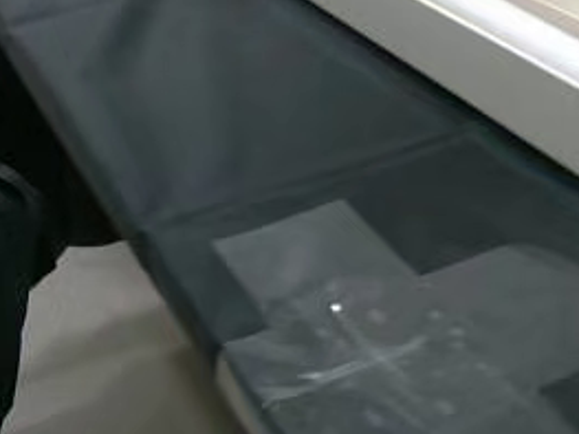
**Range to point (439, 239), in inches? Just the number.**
13.3

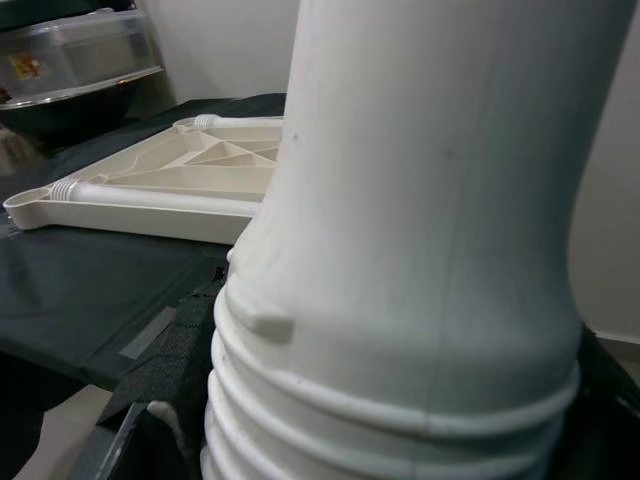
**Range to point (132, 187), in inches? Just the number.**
20.3

